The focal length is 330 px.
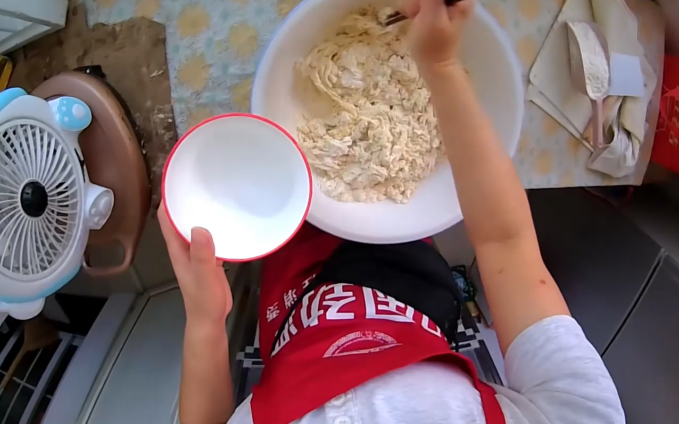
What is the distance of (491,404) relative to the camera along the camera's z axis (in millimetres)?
205

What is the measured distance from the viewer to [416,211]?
48.2cm

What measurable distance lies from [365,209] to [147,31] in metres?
0.436

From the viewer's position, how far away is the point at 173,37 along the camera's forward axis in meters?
0.393

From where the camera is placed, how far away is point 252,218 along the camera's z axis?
0.298 m

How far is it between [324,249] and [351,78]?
0.310 metres

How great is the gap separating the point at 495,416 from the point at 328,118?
41.6cm

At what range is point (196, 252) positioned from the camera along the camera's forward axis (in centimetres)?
23.7

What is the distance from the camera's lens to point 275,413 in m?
0.225

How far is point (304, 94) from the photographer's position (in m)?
0.440

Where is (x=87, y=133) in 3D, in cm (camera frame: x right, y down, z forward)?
(-35.6, -10.6, 35.2)

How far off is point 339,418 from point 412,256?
32.1 centimetres

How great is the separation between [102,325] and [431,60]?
1750mm

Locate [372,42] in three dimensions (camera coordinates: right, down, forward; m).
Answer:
(0.047, -0.229, 0.400)

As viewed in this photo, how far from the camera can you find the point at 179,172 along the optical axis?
269 mm

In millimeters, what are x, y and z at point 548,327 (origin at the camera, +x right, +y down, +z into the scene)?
(176, 99, 222)

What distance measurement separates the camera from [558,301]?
25.2 centimetres
